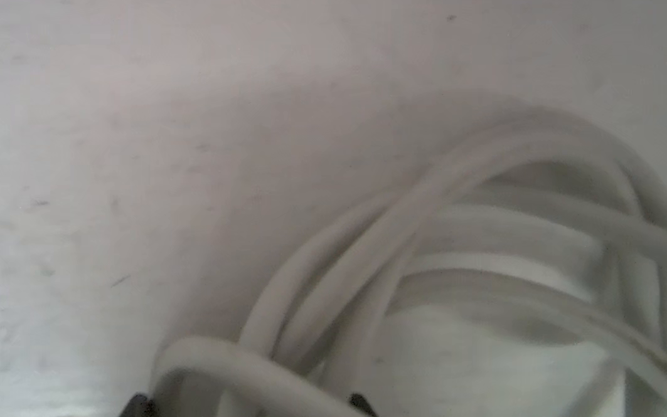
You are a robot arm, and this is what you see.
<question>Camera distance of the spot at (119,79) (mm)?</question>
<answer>86mm</answer>
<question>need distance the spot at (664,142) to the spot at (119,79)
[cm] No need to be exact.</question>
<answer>14cm</answer>
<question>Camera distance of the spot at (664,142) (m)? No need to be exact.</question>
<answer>0.13m</answer>
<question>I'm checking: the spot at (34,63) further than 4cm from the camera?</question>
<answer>yes</answer>
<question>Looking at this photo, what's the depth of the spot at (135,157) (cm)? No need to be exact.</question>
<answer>9cm</answer>
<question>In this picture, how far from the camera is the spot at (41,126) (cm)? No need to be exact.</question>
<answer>8cm</answer>
